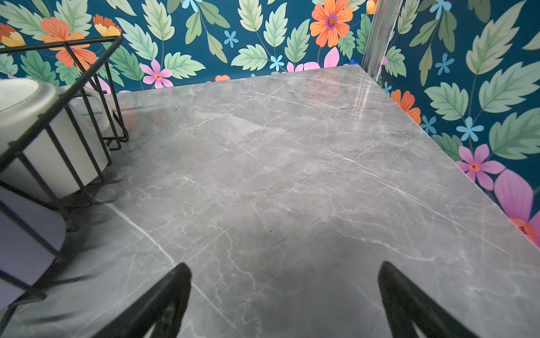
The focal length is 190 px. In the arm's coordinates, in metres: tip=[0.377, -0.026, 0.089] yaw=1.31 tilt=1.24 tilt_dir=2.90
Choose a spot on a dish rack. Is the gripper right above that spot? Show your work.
Dish rack: at (83, 80)
Going straight down, the gripper lands at: (284, 306)
Error right in the picture ≈ -0.163 m
Error up in the picture ≈ 0.126 m
Picture right, in the arm's axes = (cos(yaw), sin(yaw)) = (cos(1.31), sin(1.31)) = (0.258, 0.966)
Picture up, in the arm's axes = (-sin(yaw), cos(yaw)) = (-0.966, 0.258)
Move = error right * picture right + error up * picture up = -0.163 * (0.258, 0.966) + 0.126 * (-0.966, 0.258) = (-0.164, -0.125) m
Target = tip + move = (0.377, -0.026) + (-0.164, -0.125) = (0.213, -0.151) m
Distance to move = sqrt((-0.164)^2 + (-0.125)^2) = 0.206 m
Lined up (within 0.02 m)? 0.206 >= 0.02, so no
